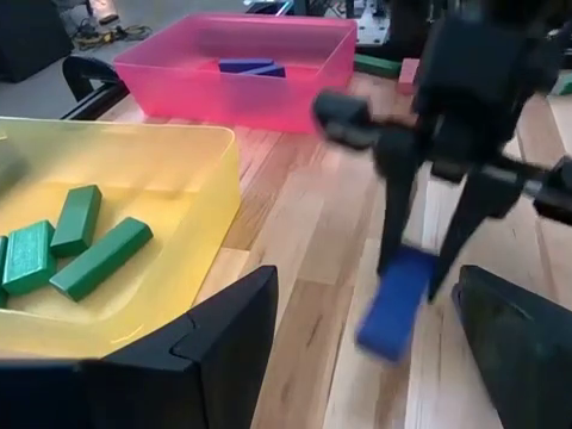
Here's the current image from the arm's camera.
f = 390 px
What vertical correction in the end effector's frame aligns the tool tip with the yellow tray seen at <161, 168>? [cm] 2.5 centimeters down.
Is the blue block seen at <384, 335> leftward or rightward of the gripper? Right.
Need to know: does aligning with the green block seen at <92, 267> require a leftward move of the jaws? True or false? True.
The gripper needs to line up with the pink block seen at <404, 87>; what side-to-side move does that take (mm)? 72 millimeters right.
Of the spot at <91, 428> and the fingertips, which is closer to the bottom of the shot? The spot at <91, 428>.
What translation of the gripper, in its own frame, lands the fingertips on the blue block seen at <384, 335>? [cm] 1.3 centimeters right / 6.8 centimeters down / 6.8 centimeters forward.
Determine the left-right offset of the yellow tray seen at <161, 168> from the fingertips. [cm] 17.9 centimeters left.
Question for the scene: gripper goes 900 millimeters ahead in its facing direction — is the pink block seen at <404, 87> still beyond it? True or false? False.
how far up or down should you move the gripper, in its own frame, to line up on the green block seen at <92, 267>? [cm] 7.6 centimeters down.
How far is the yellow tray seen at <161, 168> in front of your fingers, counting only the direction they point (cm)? 26.4 centimeters.
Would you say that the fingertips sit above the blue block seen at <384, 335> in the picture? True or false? True.
